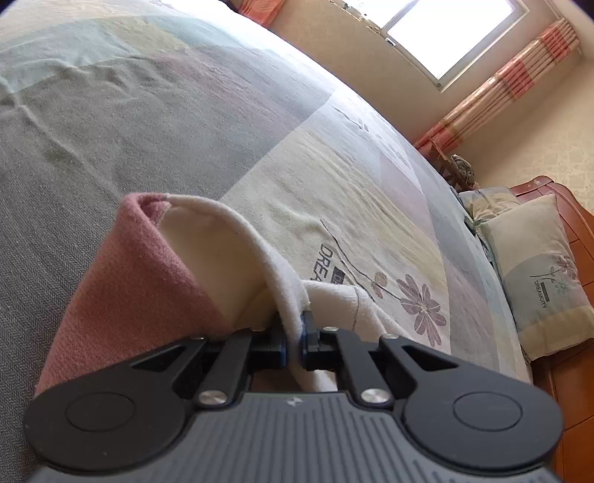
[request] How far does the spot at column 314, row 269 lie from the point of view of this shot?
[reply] 9.4 in
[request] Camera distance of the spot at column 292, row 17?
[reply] 66.9 in
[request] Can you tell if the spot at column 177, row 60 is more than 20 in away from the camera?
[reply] no
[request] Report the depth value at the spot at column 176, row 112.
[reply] 9.4 in
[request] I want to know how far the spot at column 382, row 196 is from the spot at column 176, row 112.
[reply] 13.5 in
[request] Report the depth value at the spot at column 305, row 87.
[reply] 23.0 in
